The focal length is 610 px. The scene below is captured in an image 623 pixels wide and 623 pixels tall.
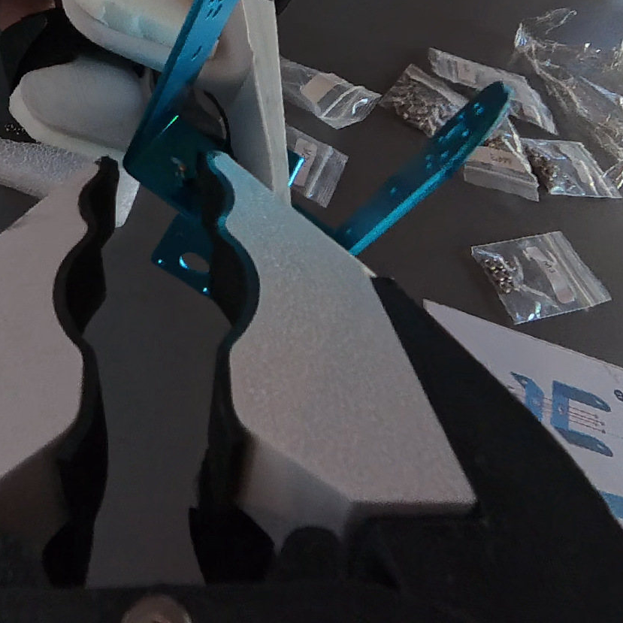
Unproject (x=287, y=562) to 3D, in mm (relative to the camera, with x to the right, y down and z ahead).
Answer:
(-3, 23, 64)

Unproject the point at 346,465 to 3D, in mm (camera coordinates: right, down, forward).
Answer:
(3, 16, 74)

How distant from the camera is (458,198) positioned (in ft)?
1.069

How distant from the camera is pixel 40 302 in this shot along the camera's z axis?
0.085 m

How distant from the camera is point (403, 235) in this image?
0.293 meters

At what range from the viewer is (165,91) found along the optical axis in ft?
0.415

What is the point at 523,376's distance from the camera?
286mm

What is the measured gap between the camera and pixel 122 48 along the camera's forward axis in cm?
13.1

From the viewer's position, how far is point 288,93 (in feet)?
0.978

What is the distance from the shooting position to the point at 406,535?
0.229ft

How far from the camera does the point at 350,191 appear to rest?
0.290 m
